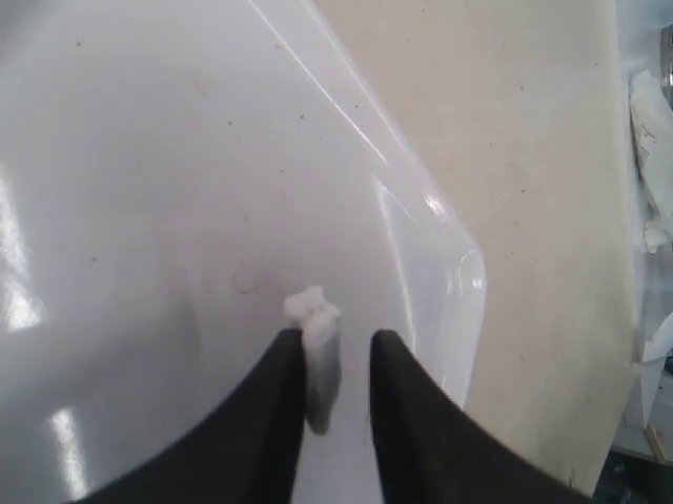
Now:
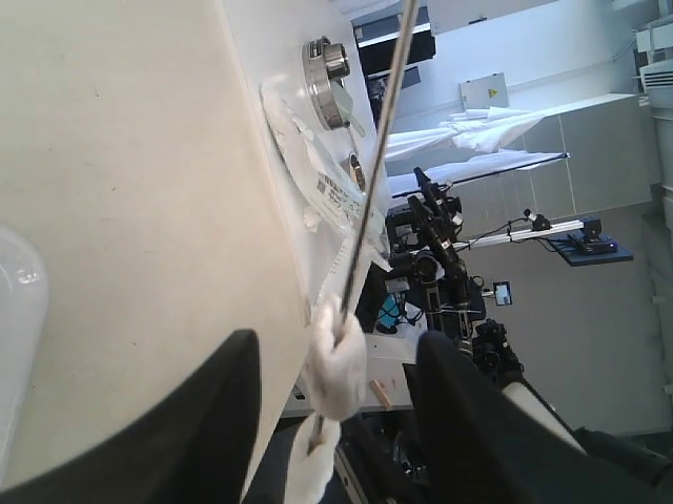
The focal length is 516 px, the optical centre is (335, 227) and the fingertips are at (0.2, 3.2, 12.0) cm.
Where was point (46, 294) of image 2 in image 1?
[484, 300]
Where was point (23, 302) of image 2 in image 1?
[468, 306]
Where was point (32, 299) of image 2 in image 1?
[474, 304]
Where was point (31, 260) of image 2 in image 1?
[480, 268]
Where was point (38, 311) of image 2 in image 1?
[477, 314]
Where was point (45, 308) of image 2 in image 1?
[482, 311]
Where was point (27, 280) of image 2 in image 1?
[476, 284]
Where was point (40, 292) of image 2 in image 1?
[480, 298]
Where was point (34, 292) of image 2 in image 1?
[476, 297]
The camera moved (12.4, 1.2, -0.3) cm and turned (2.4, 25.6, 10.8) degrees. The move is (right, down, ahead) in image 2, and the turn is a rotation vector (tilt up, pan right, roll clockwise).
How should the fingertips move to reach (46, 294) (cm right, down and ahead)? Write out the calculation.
In image 1: (484, 300)
Lens distortion: small
Without the rotation = (484, 300) rotated by (-2.4, -25.6, -10.8) degrees = (263, 313)
Parallax in x = 263 − 46 = 217 px
Pixels from centre = 263 − 335 = -72 px
Depth = (focal length × move right − pixels from centre × move ahead) / parallax = (516 × 12.4 − (-72) × (-0.3)) / 217 = (6398.4 − 21.6) / 217 = 6376.8 / 217 = 29.4 cm
Right of the camera ≈ -16.2 cm
Down from the camera ≈ 3.7 cm
From the fingertips = (right, down, depth) − fingertips = (-16.2, 3.7, 29.4) − (0.2, 3.2, 12.0) = (-16.4, 0.5, 17.4) cm
Between the fingers? no
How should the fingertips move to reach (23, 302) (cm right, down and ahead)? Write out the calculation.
In image 1: (468, 306)
Lens distortion: small
Without the rotation = (468, 306) rotated by (-2.4, -25.6, -10.8) degrees = (249, 323)
Parallax in x = 249 − 23 = 226 px
Pixels from centre = 249 − 335 = -86 px
Depth = (focal length × move right − pixels from centre × move ahead) / parallax = (516 × 12.4 − (-86) × (-0.3)) / 226 = (6398.4 − 25.8) / 226 = 6372.6 / 226 = 28.2 cm
Right of the camera ≈ -16.8 cm
Down from the camera ≈ 4.0 cm
From the fingertips = (right, down, depth) − fingertips = (-16.8, 4.0, 28.2) − (0.2, 3.2, 12.0) = (-17.0, 0.8, 16.2) cm
Between the fingers? no
